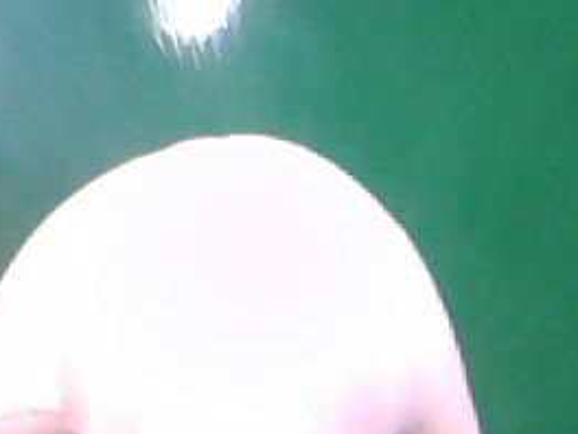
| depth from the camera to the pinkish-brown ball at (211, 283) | 4.1 in |
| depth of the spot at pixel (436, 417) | 4.5 in |
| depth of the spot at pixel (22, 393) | 4.3 in |
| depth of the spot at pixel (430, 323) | 4.6 in |
